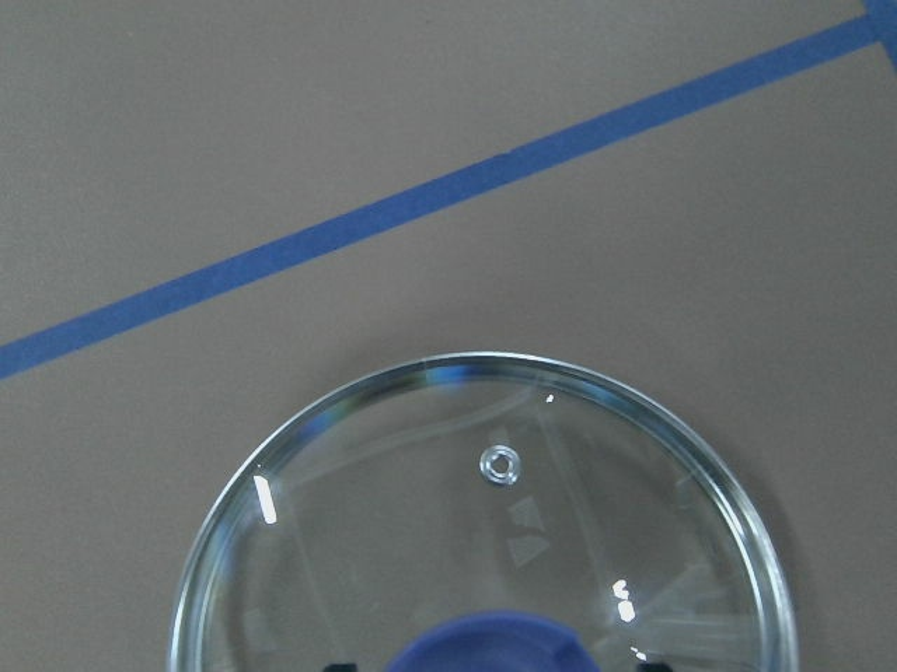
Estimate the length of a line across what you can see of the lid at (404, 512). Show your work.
Actual size ~ 16.6 cm
Edge pixels: (210, 512), (756, 512)
Apparent size = 756 - 210 = 546 px
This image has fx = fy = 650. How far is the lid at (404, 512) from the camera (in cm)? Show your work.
Distance = focal length * actual size / apparent size = 650 * 16.6 / 546 = 19.8 cm
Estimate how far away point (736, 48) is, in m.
0.214
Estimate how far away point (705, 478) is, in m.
0.198
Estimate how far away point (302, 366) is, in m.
0.208
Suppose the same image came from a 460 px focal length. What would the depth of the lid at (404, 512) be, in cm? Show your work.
Distance = focal length * actual size / apparent size = 460 * 16.6 / 546 = 14.0 cm
